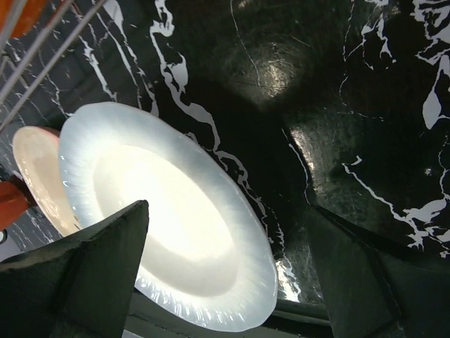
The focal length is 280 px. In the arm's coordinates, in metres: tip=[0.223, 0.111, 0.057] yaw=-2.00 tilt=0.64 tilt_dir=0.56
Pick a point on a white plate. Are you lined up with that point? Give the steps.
White plate: at (208, 270)
Going straight down, the gripper lands at: (229, 202)
Offset right in the picture ~ -0.033 m
Offset up in the picture ~ -0.096 m
Picture right, in the arm's axes = (cos(yaw), sin(yaw)) = (cos(-2.00), sin(-2.00)) = (-0.416, -0.909)
Picture up, in the arm's axes = (-sin(yaw), cos(yaw)) = (0.909, -0.416)
Move = offset right * picture right + offset up * picture up = -0.033 * (-0.416, -0.909) + (-0.096) * (0.909, -0.416) = (-0.074, 0.070) m
Goal = tip + move = (0.223, 0.111) + (-0.074, 0.070) = (0.149, 0.181) m
Length of the move = sqrt((-0.074)**2 + 0.070**2) = 0.102 m
Lined up (within 0.02 m)? 0.102 >= 0.02, so no
